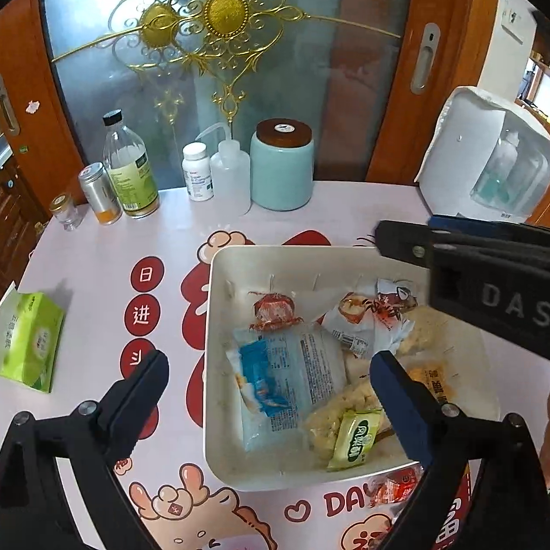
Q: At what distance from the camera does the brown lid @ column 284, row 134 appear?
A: Its depth is about 0.350 metres.
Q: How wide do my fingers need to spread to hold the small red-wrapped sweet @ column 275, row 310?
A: It measures about 0.046 metres.
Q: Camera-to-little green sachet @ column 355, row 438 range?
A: Roughly 0.202 metres.
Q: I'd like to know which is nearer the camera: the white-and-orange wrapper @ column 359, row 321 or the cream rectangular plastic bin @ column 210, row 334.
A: I'd say the cream rectangular plastic bin.
